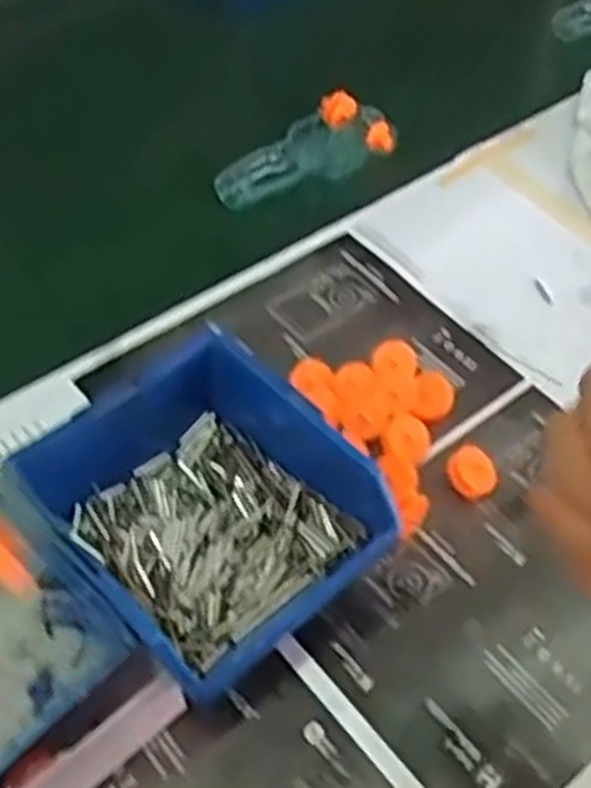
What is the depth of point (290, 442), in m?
0.366
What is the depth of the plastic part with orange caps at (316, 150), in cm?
61.2
